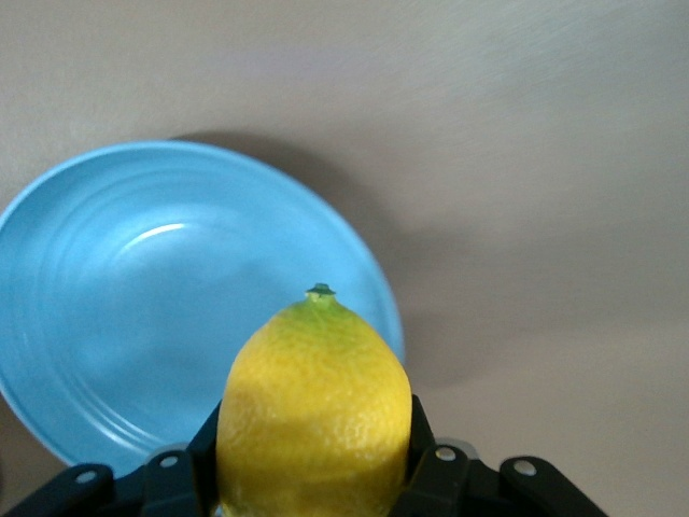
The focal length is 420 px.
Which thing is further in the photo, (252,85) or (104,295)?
(104,295)

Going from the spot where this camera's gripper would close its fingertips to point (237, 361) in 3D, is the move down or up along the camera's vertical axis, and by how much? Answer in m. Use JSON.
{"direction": "up", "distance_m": 0.027}

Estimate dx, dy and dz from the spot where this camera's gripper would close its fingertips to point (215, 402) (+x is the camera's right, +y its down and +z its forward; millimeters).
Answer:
(-63, 20, 68)

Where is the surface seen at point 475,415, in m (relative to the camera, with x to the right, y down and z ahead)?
(0.072, 0.087, 0.232)

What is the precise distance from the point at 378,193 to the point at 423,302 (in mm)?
60

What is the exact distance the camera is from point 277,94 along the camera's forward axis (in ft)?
0.599

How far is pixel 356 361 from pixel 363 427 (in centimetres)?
1.8

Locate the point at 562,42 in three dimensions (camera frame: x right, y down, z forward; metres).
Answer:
(0.089, -0.090, 0.170)

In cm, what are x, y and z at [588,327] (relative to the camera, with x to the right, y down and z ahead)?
(12.3, 3.5, 21.1)

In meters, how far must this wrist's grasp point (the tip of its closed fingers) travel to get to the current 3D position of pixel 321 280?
0.061

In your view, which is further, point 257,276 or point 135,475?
point 257,276

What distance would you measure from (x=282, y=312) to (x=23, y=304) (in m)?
0.159

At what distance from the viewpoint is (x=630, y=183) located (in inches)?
7.37

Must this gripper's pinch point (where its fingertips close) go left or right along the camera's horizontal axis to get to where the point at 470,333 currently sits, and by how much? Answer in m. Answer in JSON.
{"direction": "right", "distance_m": 0.075}

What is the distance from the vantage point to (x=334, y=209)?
0.191 m

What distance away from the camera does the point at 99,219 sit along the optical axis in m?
0.196

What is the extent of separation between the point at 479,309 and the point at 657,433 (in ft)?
0.421

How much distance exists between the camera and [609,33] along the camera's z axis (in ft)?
0.553

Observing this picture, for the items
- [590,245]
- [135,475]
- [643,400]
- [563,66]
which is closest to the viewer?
[135,475]

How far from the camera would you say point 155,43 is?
7.04 inches

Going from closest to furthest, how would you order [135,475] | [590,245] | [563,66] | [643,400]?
[135,475], [563,66], [590,245], [643,400]

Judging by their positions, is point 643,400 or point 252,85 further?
point 643,400

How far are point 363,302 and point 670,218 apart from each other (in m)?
0.148

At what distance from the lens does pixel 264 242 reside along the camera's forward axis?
0.197 metres

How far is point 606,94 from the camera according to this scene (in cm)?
17.6

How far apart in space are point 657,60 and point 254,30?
168mm

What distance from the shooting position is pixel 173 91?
18.5cm
